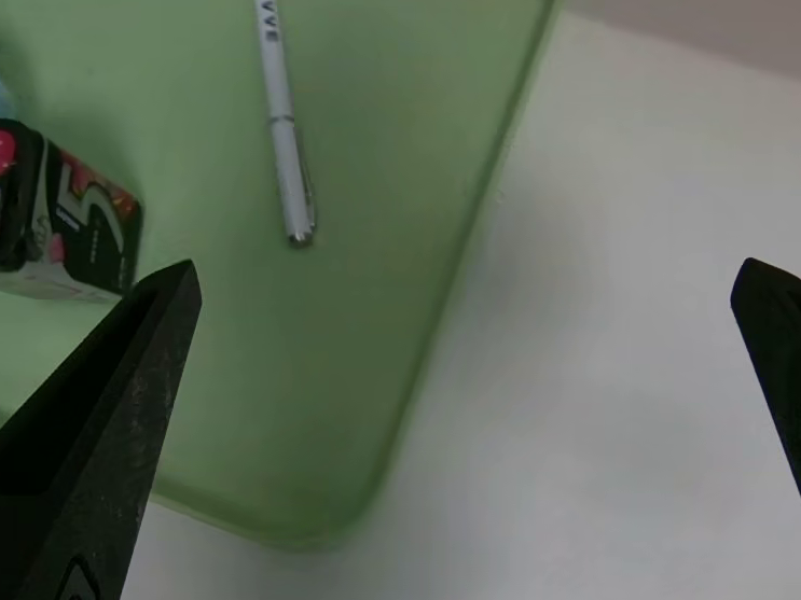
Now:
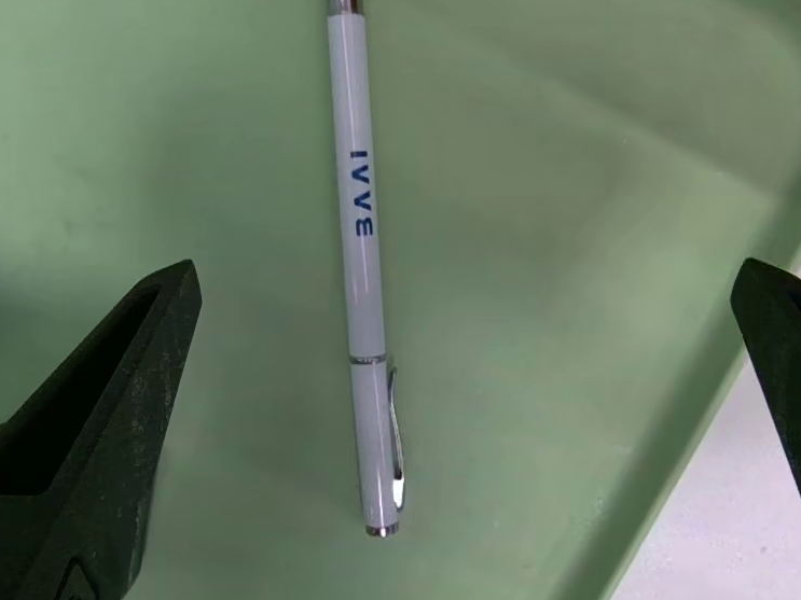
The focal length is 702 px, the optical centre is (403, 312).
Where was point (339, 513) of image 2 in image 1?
[268, 234]
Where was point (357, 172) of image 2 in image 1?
[265, 5]
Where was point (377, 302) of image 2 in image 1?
[285, 85]
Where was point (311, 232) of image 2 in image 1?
[240, 47]
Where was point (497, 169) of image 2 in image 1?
out of view
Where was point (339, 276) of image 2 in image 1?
[259, 72]
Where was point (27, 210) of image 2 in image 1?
[59, 54]
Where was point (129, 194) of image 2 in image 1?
[124, 37]
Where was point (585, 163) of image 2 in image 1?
out of view
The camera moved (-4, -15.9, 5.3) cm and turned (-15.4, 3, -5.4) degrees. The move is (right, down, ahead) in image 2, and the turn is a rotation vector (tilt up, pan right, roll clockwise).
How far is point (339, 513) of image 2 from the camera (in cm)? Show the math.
Same point in image 1: (268, 234)
Lens distortion: small
Corrected for the turn = (268, 234) rotated by (15.4, -3, 5.4) degrees = (236, 14)
Disparity in y = 14 - 513 = -499 px
Pixels from centre = 14 - 312 = -298 px
Depth = (focal length * move down - pixels from centre * move ahead) / disparity = (702 * (-15.9) - (-298) * 5.3) / (-499) = (-11161.8 - (-1579.4)) / (-499) = -9582.4 / (-499) = 19.2 cm
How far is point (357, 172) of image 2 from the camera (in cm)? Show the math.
Same point in image 1: (265, 5)
Lens distortion: small
Corrected for the turn = (265, 5) rotated by (15.4, -3, 5.4) degrees = (243, -280)
Disparity in y = -280 - 172 = -452 px
Pixels from centre = -280 - 312 = -592 px
Depth = (focal length * move down - pixels from centre * move ahead) / disparity = (702 * (-15.9) - (-592) * 5.3) / (-452) = (-11161.8 - (-3137.6)) / (-452) = -8024.2 / (-452) = 17.8 cm
